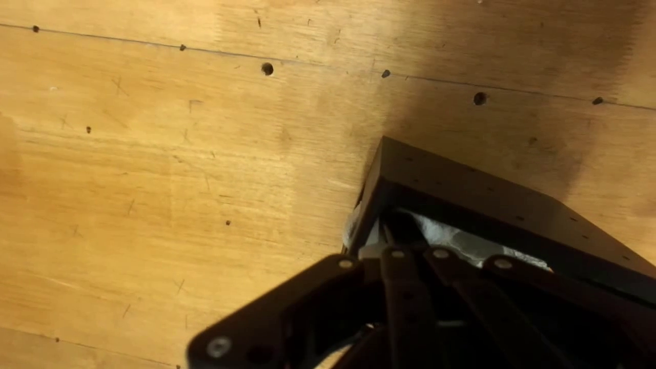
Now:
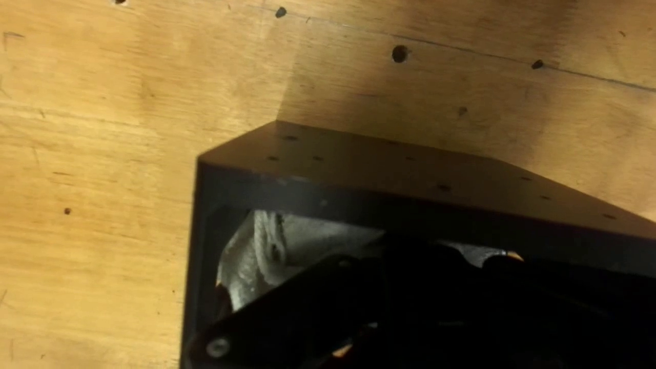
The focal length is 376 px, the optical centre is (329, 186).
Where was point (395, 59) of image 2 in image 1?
[476, 103]
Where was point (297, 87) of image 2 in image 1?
[398, 128]
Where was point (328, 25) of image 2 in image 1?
[422, 81]
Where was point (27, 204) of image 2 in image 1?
[201, 218]
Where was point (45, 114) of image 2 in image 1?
[215, 154]
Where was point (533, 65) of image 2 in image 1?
[593, 102]
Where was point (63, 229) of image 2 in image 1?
[224, 236]
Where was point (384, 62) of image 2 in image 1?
[466, 106]
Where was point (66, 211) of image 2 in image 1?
[227, 223]
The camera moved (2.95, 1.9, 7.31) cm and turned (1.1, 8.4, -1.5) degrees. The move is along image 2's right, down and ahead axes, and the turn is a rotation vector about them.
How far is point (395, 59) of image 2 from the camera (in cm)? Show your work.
Same point in image 1: (476, 103)
Lens distortion: small
Without the rotation = (476, 103) rotated by (-1.1, -8.4, 1.5) degrees = (417, 117)
Shift in y = 117 - 59 = 58 px
Pixels from centre = 117 - 186 = -69 px
Depth = (focal length · move down - pixels from centre · move ahead) / shift = (376 · 1.9 - (-69) · 7.31) / 58 = (714.4 - (-504.39)) / 58 = 1218.79 / 58 = 21.0 cm
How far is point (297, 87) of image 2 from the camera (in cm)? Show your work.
Same point in image 1: (398, 128)
Lens distortion: small
Without the rotation = (398, 128) rotated by (-1.1, -8.4, 1.5) degrees = (343, 137)
Shift in y = 137 - 87 = 50 px
Pixels from centre = 137 - 186 = -49 px
Depth = (focal length · move down - pixels from centre · move ahead) / shift = (376 · 1.9 - (-49) · 7.31) / 50 = (714.4 - (-358.19)) / 50 = 1072.59 / 50 = 21.5 cm
